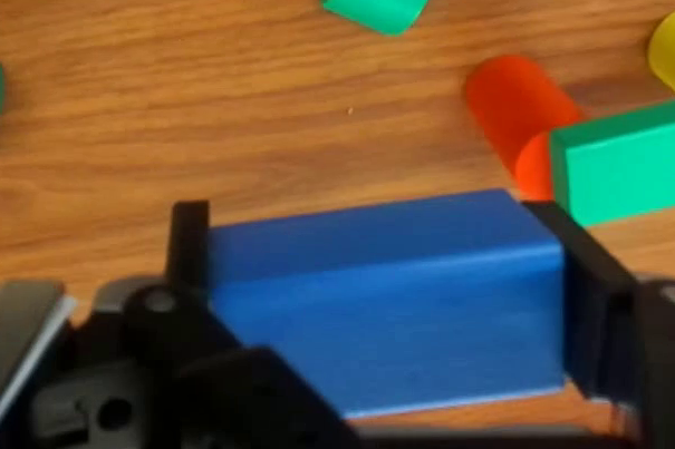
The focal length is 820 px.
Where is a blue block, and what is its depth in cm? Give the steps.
Pixel: (399, 295)
Endpoints: (377, 207), (404, 410)
Size in the image = sqrt((404 - 377)**2 + (410 - 207)**2) = 205 px
True size ~ 3.6 cm
Distance = focal length * true size / size in the image = 820 * 3.6 / 205 = 14.4 cm
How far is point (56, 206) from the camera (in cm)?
34.0
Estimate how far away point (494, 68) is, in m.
0.309
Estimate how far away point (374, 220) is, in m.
0.149
